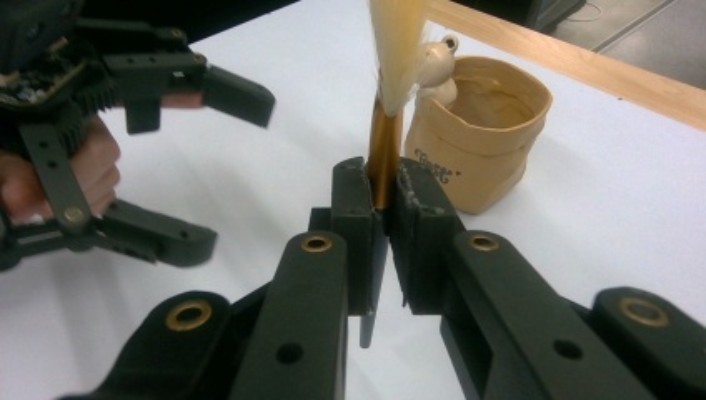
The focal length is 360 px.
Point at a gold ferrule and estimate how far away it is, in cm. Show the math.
Position in the image: (385, 127)
Opposite edges: (378, 209), (388, 118)
Span in the image = sqrt((388 - 378)^2 + (209 - 118)^2) = 92 px
True span ≈ 2.5 cm
Distance = focal length * true span / span in the image = 360 * 2.5 / 92 = 9.8 cm
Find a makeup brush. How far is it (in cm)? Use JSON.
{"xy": [405, 27], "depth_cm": 8.0}
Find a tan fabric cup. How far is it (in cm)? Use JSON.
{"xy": [472, 139], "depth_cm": 20.2}
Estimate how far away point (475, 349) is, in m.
0.069
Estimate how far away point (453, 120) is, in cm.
20.5
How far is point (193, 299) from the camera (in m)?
0.064
